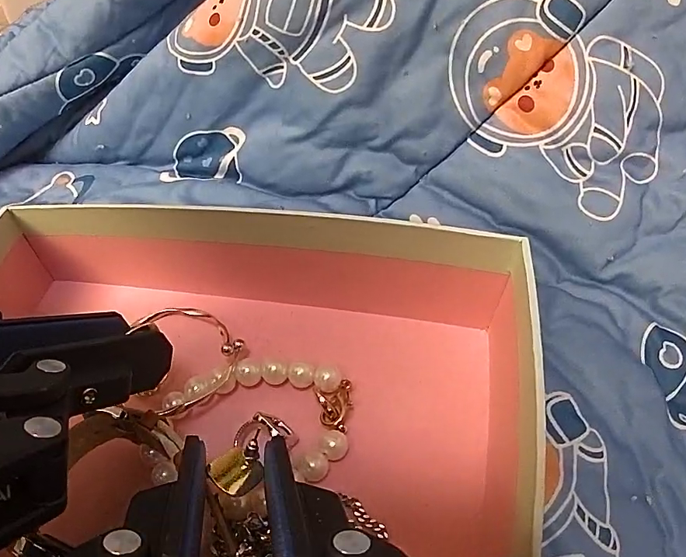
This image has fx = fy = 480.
What's the distance from my viewpoint to the open box @ column 263, row 219, in mm? A rough figure will do. Reply in plain English. The depth at the open box @ column 263, row 219 is 152 mm.
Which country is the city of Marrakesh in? Marrakesh is in Morocco.
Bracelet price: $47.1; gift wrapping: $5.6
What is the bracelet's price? $47.1
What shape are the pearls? The pearls are round, like small balls.
Looking at this photo, what's the depth of the spot @ column 233, row 470, in mm? A rough figure will do. Reply in plain English. The spot @ column 233, row 470 has a depth from the camera of 135 mm.
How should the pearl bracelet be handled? Lift it gently without pulling, so it doesn't snap or tangle with the other jewelry.
what is distance of the rumpled blue quilt @ column 583, row 290 to the camera
Measure in mm. A rough figure will do. Reply in plain English. The distance from the camera to the rumpled blue quilt @ column 583, row 290 is 191 mm.
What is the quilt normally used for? It is normally used to keep someone warm in bed.
